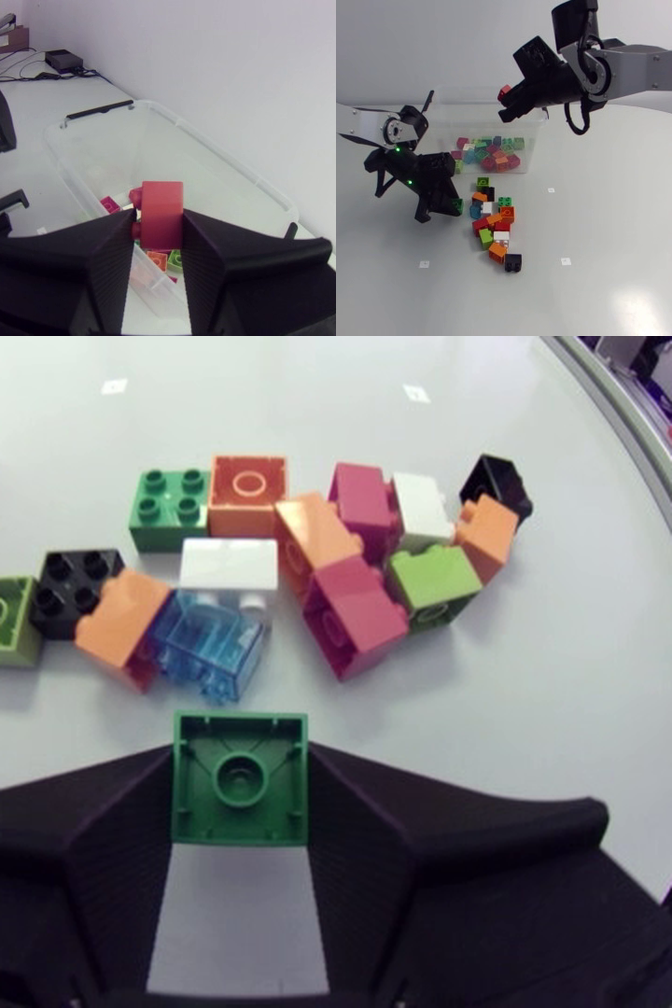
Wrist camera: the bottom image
Q1. How far is pixel x=126, y=548 away from the green brick at x=242, y=775 in meters?
A1. 0.118 m

Q2. Depth to the green brick at x=242, y=775, please. I need it in meters.
A2. 0.101 m

Q3. Depth to pixel x=126, y=548, please. I need it in meters.
A3. 0.159 m

